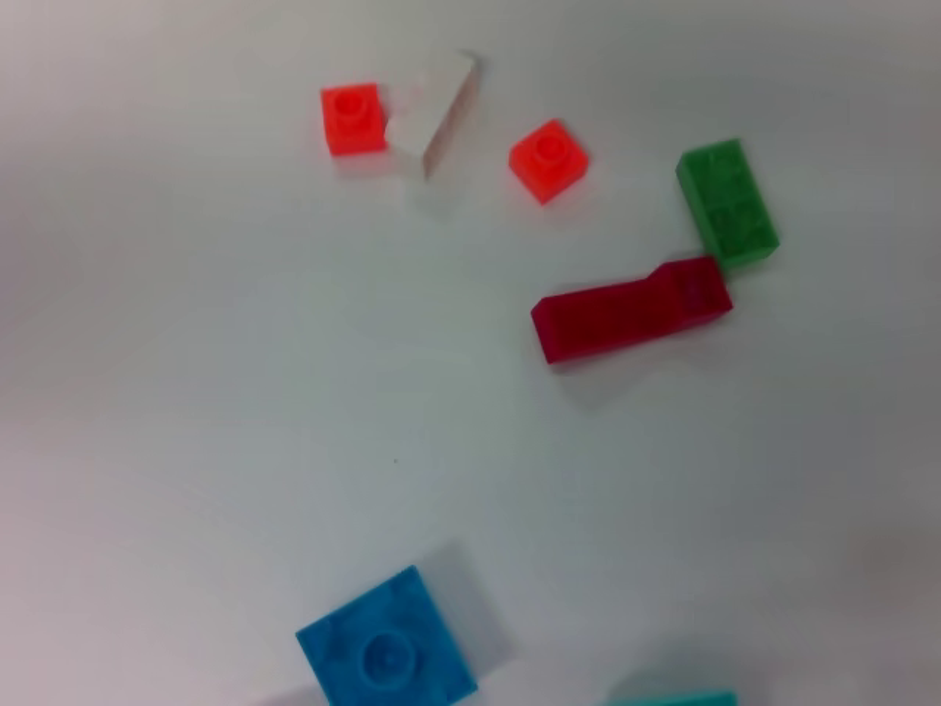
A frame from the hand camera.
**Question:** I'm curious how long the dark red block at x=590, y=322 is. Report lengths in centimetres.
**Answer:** 4.9 cm

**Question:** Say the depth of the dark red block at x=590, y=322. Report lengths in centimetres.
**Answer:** 22.1 cm

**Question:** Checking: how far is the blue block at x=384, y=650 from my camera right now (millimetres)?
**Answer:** 201 mm

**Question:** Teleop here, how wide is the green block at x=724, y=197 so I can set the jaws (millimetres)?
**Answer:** 17 mm

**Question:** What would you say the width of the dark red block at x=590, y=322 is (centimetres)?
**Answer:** 1.6 cm

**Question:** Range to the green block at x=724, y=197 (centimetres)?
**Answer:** 22.8 cm

